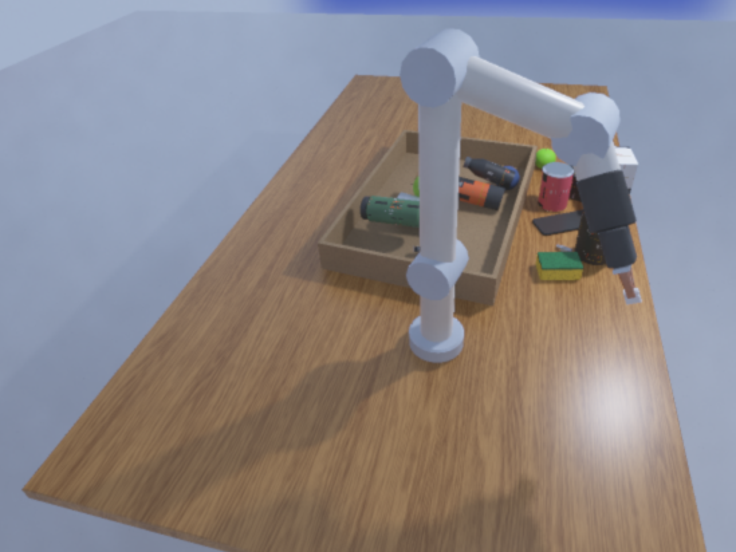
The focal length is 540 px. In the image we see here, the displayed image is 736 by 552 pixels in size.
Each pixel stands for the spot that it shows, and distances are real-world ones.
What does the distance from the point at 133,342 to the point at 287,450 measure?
1381mm

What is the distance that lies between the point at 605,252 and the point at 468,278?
380 mm

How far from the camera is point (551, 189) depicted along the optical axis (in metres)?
1.320

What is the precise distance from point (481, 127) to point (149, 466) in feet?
4.553

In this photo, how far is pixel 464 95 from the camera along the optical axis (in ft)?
2.302

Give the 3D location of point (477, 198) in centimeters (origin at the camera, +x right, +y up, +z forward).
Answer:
(28.3, 19.8, 135.1)

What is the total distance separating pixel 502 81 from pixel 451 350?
19.74 inches

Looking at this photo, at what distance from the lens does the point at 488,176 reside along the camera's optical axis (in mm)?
1367

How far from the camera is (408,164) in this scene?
5.227 feet

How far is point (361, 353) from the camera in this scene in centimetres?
104.8

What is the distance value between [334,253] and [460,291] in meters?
0.291

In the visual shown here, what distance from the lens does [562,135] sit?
2.434 ft

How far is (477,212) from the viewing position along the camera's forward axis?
4.522 ft

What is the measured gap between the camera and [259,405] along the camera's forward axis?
0.973m

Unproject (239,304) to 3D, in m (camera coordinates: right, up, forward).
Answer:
(-0.277, -0.060, 1.174)

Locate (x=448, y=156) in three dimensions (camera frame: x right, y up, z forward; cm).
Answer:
(11.7, 17.3, 75.7)

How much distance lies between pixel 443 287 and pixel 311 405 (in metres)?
0.314

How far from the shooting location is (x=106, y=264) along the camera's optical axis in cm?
243.6
